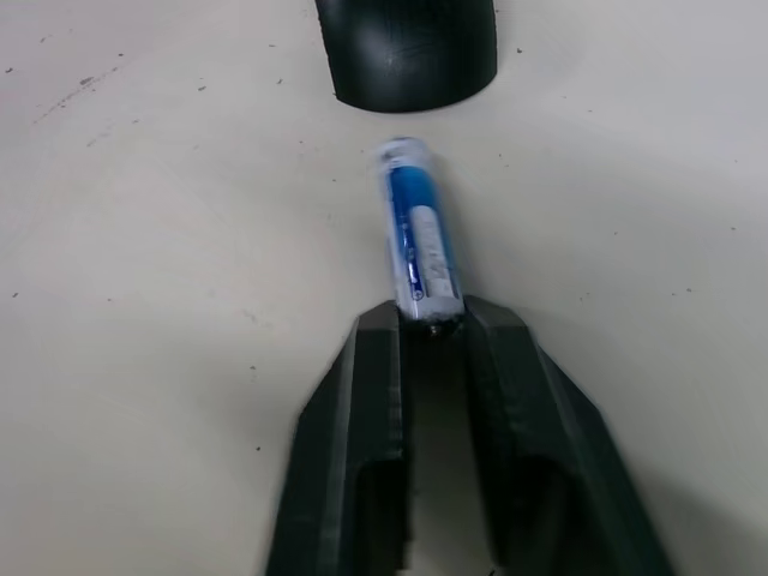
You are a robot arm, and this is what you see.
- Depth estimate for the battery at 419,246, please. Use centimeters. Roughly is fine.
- 10 centimeters
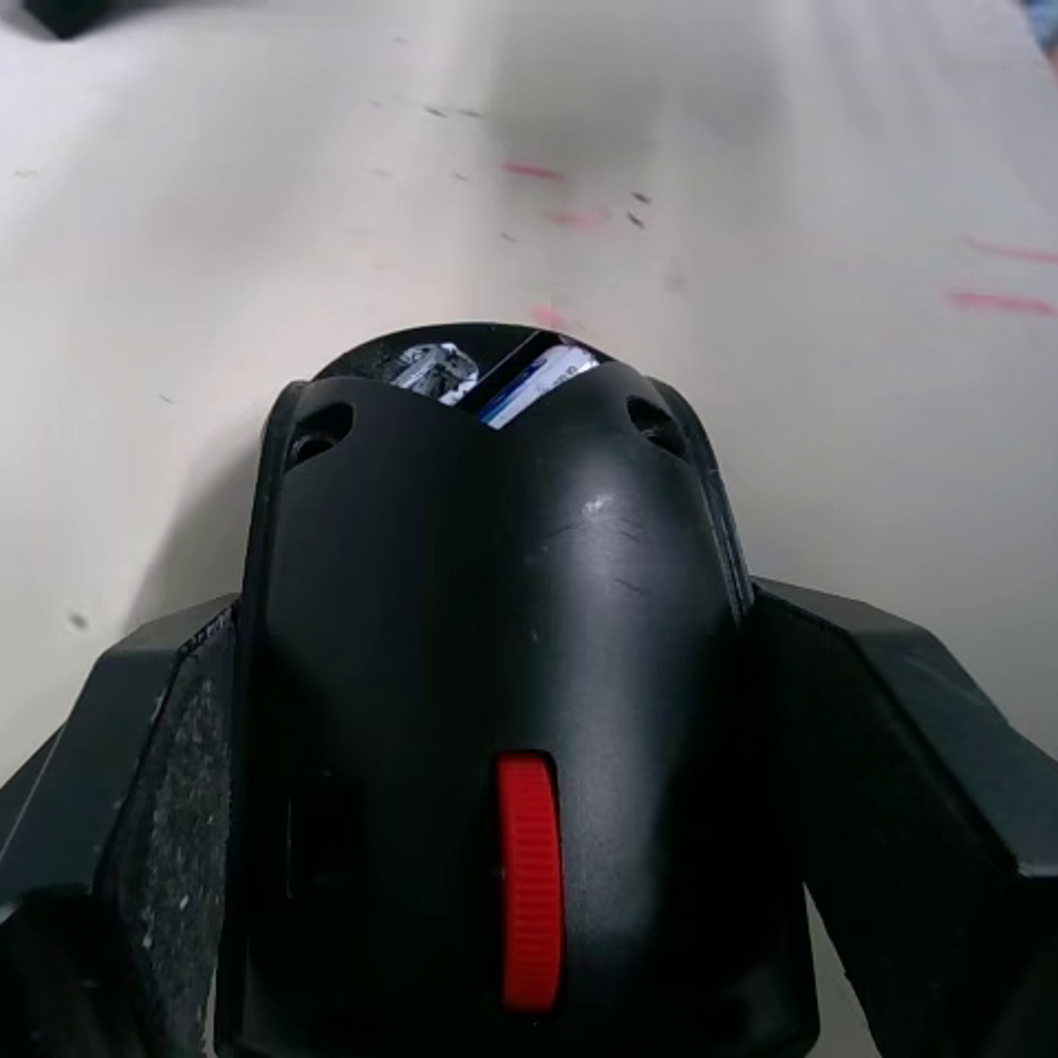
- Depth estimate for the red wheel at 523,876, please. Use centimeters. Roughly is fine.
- 7 centimeters
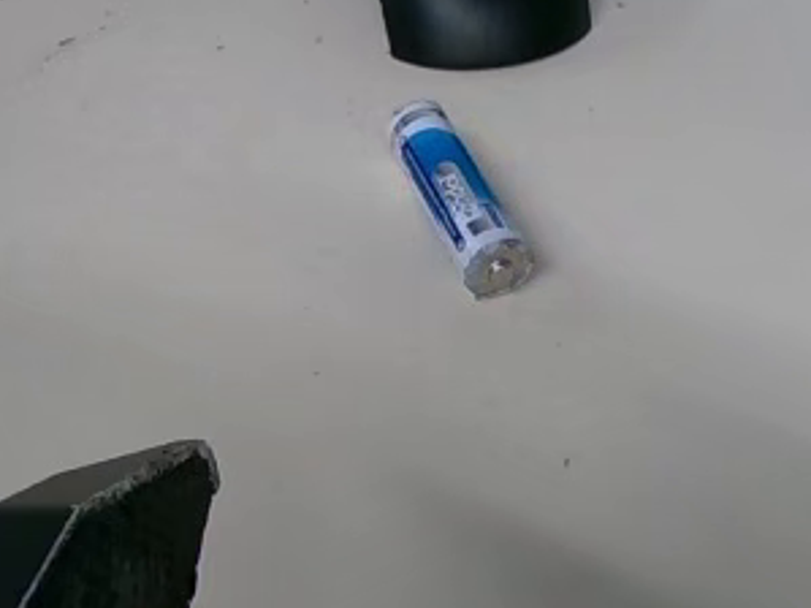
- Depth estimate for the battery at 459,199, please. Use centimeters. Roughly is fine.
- 21 centimeters
